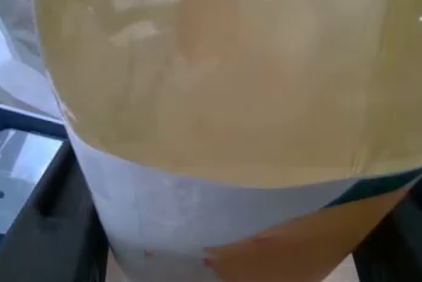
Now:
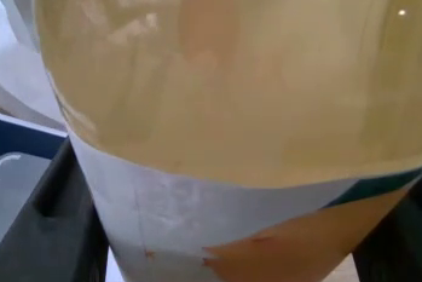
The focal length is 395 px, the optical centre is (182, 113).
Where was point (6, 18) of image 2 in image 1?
[3, 41]
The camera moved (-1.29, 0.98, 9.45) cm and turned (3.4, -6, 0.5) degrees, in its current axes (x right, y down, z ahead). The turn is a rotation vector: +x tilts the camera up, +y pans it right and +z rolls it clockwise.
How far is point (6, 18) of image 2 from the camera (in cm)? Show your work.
In image 1: (3, 41)
Lens distortion: small
With the camera's turn undone = (3, 41) rotated by (-3.4, 6, -0.5) degrees = (52, 69)
Parallax in y = 69 - 18 = 51 px
Pixels from centre = 69 - 113 = -44 px
Depth = (focal length * move down - pixels from centre * move ahead) / parallax = (395 * 0.98 - (-44) * 9.45) / 51 = (387.1 - (-415.8)) / 51 = 802.9 / 51 = 15.7 cm
